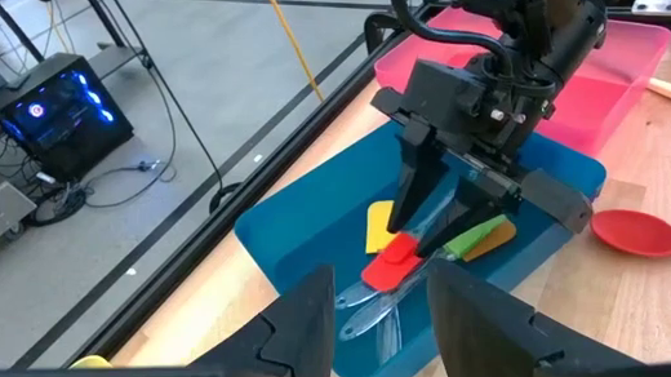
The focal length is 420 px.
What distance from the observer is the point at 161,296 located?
40.2 centimetres

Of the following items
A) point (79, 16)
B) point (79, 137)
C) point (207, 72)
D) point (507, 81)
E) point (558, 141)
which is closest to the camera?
point (507, 81)

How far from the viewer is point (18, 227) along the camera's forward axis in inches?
79.13

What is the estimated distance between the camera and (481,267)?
33.2 centimetres

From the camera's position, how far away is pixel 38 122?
6.701 feet

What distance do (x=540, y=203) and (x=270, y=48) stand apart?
277.5 centimetres

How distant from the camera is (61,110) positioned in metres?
2.111

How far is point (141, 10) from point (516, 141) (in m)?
4.504

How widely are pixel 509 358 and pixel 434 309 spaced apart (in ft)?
0.117

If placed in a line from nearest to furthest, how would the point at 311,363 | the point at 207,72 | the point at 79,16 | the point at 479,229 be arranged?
the point at 311,363 → the point at 479,229 → the point at 207,72 → the point at 79,16

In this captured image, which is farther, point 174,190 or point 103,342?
point 174,190

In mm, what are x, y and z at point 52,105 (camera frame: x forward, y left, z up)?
(2071, 1398, 410)

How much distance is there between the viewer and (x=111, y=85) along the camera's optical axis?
293.1 centimetres

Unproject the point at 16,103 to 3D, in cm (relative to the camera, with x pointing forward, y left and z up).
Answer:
(195.3, 148.8, 39.3)

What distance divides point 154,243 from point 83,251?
34.9cm

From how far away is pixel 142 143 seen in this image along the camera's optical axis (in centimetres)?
229.5

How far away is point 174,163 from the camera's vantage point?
208.8cm

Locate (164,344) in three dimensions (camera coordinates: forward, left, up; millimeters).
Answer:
(371, 154, -140)

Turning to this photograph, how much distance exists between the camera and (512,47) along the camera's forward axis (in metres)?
0.268

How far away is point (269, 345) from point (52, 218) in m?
2.342

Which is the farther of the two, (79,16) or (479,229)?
(79,16)

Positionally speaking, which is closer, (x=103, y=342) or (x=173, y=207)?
(x=103, y=342)

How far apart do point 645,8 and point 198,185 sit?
1740 millimetres
